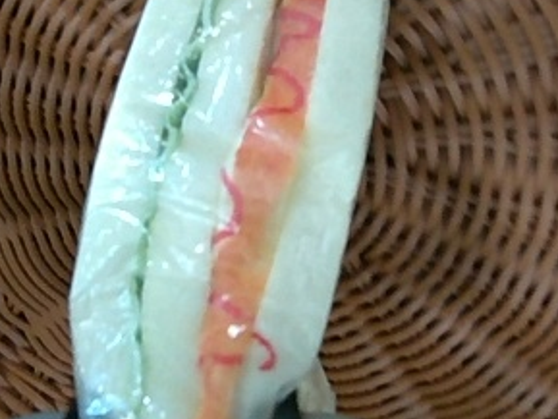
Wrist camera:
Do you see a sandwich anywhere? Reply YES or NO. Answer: YES
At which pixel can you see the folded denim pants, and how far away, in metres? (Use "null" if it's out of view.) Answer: null
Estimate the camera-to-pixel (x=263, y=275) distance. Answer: 0.133 metres
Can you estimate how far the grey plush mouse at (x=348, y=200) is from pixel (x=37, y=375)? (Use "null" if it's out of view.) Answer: null
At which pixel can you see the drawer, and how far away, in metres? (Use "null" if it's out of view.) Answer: null
